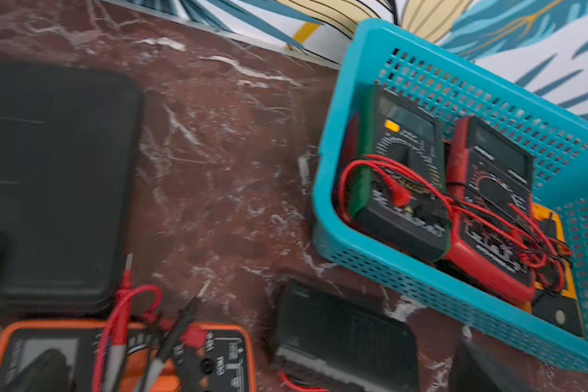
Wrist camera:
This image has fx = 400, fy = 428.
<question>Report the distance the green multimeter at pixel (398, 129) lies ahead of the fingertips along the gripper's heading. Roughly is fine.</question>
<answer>27cm</answer>
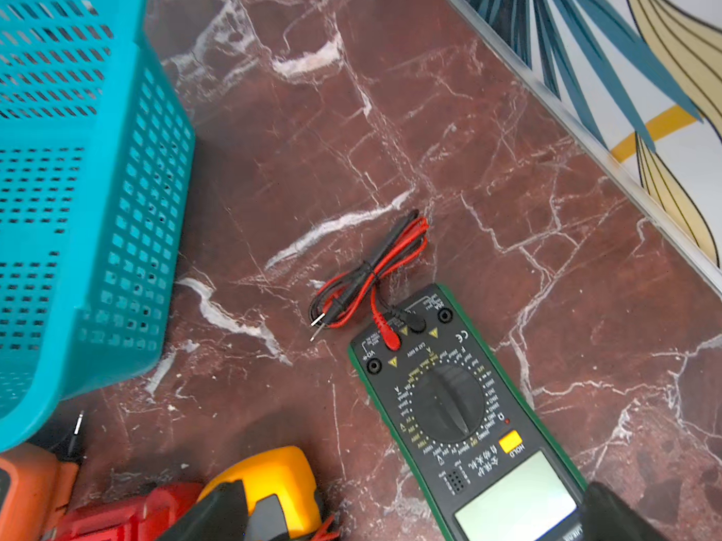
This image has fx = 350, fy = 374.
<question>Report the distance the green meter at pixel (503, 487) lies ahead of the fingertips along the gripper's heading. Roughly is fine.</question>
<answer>8cm</answer>
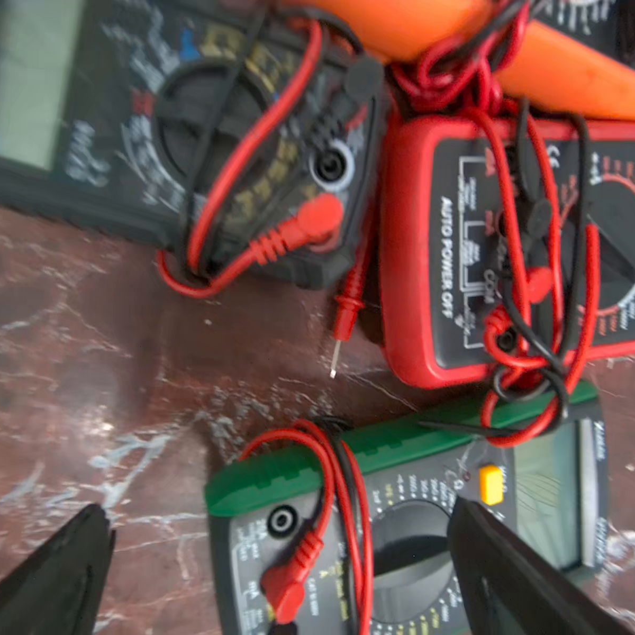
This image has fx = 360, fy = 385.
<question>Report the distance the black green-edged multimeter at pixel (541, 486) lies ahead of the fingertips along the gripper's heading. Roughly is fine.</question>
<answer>4cm</answer>
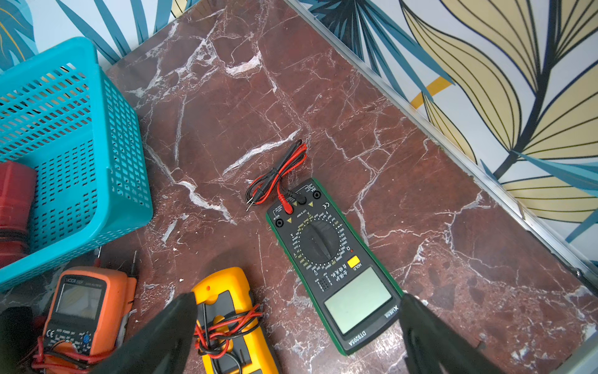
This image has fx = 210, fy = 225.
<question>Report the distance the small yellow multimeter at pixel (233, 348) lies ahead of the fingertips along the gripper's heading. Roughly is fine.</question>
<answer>6cm</answer>
